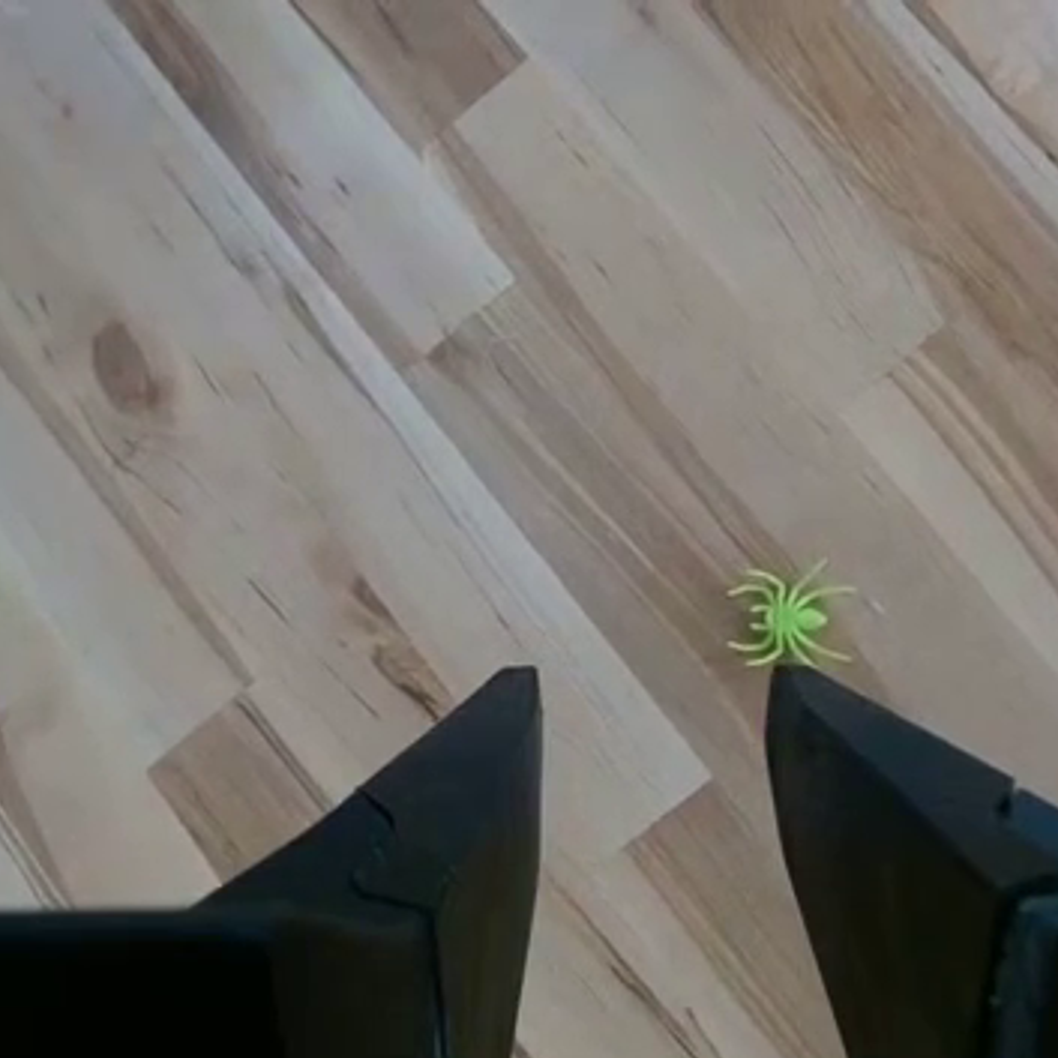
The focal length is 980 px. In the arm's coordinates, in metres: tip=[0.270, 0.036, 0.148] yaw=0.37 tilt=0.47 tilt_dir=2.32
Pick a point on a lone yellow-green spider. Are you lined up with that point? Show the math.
Lone yellow-green spider: at (792, 612)
Going straight down, the gripper lands at: (718, 652)
Error right in the image ≈ 0.020 m
Error up in the image ≈ 0.012 m
Image right, in the arm's axes = (cos(yaw), sin(yaw)) = (cos(0.37), sin(0.37)) = (0.932, 0.362)
Image up, in the arm's axes = (-sin(yaw), cos(yaw)) = (-0.362, 0.932)
Move = error right × image right + error up × image up = 0.020 × (0.932, 0.362) + 0.012 × (-0.362, 0.932) = (0.014, 0.018) m
Goal = tip + move = (0.270, 0.036) + (0.014, 0.018) = (0.284, 0.054) m
Distance to move = √(0.014² + 0.018²) = 0.023 m
Lined up (within 0.02 m)? 0.023 ≥ 0.02, so no
